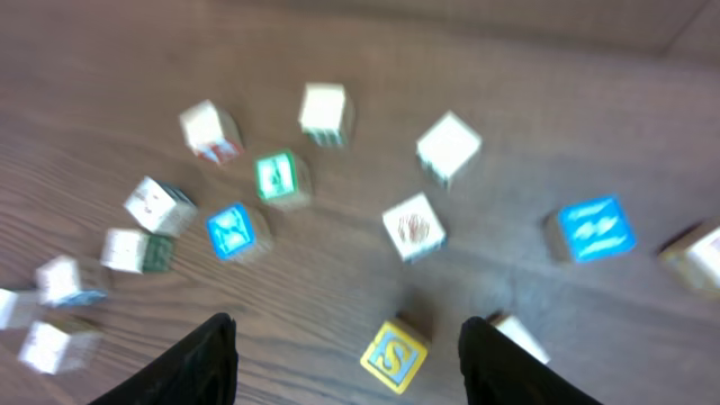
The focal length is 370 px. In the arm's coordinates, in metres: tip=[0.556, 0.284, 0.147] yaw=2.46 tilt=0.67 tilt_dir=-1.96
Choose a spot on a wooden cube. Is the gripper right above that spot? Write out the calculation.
Wooden cube: at (396, 353)
Going straight down, the gripper lands at: (410, 300)
Error right in the picture ≈ -0.007 m
Error up in the picture ≈ -0.028 m
Picture right, in the arm's axes = (cos(yaw), sin(yaw)) = (cos(2.46), sin(2.46)) = (-0.777, 0.630)
Picture up, in the arm's axes = (-sin(yaw), cos(yaw)) = (-0.630, -0.777)
Move = error right * picture right + error up * picture up = -0.007 * (-0.777, 0.630) + (-0.028) * (-0.630, -0.777) = (0.023, 0.017) m
New position = tip + move = (0.556, 0.284) + (0.023, 0.017) = (0.579, 0.301) m
Distance to move = sqrt(0.023^2 + 0.017^2) = 0.029 m
Lined up (within 0.02 m)? 0.029 >= 0.02, so no
